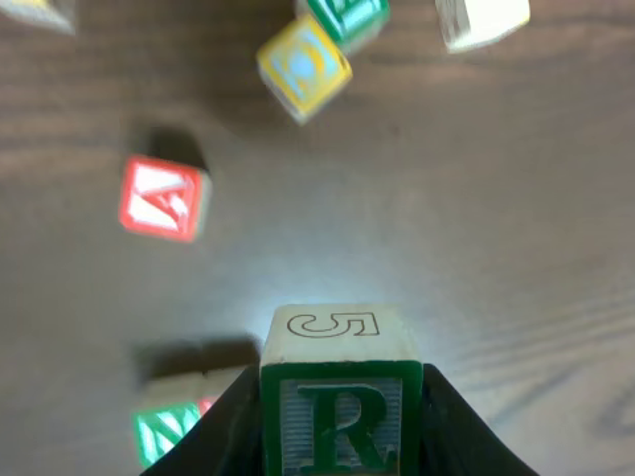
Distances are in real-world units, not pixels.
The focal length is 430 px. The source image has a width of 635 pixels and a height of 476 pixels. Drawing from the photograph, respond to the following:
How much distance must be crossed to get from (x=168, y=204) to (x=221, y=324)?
0.238 feet

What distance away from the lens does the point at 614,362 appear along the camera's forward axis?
10.05 inches

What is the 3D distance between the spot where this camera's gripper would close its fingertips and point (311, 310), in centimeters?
1.8

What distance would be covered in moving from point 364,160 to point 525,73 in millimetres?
100

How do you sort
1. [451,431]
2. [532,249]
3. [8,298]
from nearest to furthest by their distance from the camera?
[451,431], [8,298], [532,249]

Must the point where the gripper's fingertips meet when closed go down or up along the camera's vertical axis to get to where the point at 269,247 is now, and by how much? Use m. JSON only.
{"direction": "up", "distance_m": 0.029}

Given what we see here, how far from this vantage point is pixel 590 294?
247 mm

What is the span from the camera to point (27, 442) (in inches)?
8.64

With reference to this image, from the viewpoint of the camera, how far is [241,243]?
0.718 feet

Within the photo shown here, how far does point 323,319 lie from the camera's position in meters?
0.10

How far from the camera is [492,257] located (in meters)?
0.24

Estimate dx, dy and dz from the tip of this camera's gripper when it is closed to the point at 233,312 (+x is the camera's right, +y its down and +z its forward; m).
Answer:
(-0.046, 0.005, 0.128)

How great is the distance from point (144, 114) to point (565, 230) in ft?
0.76

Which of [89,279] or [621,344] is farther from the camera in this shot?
[621,344]

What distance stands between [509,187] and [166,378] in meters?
0.21

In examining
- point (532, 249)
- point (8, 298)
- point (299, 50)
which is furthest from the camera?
point (532, 249)

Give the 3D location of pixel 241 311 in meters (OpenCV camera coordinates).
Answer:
(-0.039, 0.038, 0.224)

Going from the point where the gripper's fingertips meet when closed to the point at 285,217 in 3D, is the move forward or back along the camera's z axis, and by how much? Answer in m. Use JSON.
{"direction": "forward", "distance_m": 0.125}

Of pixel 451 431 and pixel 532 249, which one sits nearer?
pixel 451 431

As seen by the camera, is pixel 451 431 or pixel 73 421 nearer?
pixel 451 431

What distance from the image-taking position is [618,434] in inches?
10.35

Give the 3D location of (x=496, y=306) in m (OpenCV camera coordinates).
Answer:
(0.102, 0.039, 0.241)

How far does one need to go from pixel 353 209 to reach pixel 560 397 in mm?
173

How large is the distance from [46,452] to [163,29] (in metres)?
0.22

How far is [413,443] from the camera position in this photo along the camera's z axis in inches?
2.51

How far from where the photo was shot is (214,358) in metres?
0.23

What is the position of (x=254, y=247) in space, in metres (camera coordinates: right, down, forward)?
(-0.032, 0.005, 0.220)
